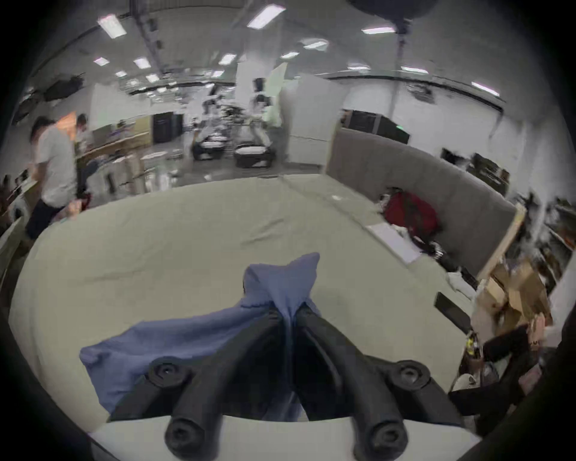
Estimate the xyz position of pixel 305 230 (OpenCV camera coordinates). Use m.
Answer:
(0.055, -0.003, 0.548)

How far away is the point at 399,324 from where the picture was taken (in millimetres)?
294

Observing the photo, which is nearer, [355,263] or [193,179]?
[355,263]

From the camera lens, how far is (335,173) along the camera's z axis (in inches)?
41.49

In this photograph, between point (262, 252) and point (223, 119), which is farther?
point (223, 119)

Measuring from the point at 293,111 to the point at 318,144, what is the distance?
2.646ft

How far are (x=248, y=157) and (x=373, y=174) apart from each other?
2206mm

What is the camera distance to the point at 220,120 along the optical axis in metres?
2.710

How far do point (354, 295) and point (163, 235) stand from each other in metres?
0.549

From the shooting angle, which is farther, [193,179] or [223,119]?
[223,119]

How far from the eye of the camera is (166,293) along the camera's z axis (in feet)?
0.939

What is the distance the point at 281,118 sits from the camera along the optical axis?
2876mm

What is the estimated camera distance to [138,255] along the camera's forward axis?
1.132 feet

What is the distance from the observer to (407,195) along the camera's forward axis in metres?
0.603

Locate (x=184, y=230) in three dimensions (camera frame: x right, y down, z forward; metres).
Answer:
(-0.321, -0.002, 0.464)

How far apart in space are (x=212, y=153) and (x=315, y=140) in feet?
6.582

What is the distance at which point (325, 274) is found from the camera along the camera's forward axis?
1.324ft
